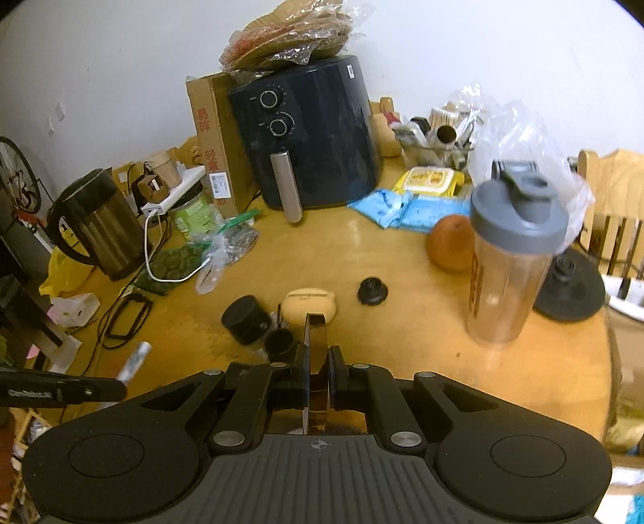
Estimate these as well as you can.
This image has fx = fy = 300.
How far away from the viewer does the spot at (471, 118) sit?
Roughly 42.3 cm.
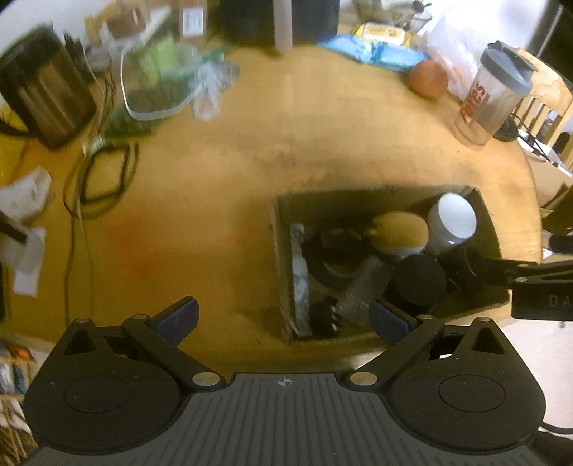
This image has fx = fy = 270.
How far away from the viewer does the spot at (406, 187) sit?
Roughly 24.3 cm.
